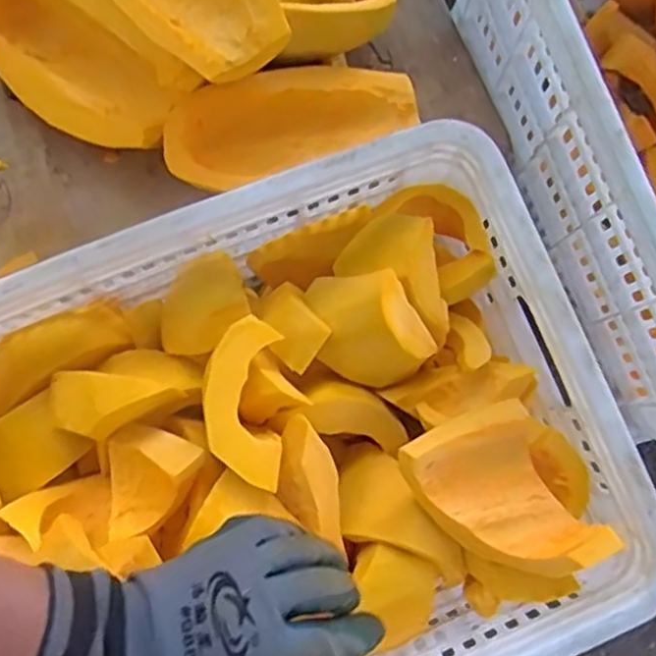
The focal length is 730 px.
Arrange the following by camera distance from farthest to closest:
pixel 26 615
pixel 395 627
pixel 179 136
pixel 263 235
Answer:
pixel 179 136, pixel 263 235, pixel 395 627, pixel 26 615

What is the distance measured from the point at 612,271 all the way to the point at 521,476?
205 millimetres

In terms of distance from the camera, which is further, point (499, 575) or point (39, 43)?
point (39, 43)

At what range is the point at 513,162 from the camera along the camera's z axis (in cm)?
70.8

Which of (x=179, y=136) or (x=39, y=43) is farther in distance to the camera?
(x=39, y=43)

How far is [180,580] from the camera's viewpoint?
38.4 cm

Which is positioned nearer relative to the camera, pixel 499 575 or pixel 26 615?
pixel 26 615

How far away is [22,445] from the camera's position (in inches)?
21.39

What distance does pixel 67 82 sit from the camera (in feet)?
2.225

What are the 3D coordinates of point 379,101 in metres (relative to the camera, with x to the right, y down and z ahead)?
(0.047, -0.206, 0.659)

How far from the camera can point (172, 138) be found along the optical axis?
650mm

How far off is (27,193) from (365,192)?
0.352 meters

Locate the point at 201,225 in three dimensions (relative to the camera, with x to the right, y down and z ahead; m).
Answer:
(-0.087, -0.071, 0.505)

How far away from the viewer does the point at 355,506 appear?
54.2 centimetres

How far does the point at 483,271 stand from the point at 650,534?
0.215 metres

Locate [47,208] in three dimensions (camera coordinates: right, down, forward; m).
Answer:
(-0.270, -0.115, 0.709)

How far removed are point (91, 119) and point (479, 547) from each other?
50.0cm

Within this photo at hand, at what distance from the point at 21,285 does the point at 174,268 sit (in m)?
0.120

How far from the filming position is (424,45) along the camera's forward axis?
722 mm

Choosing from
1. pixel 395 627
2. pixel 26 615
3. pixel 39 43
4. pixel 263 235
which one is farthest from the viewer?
pixel 39 43

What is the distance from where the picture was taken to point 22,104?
0.722 metres

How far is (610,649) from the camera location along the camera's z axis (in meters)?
0.984

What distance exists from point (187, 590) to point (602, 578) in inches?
11.59
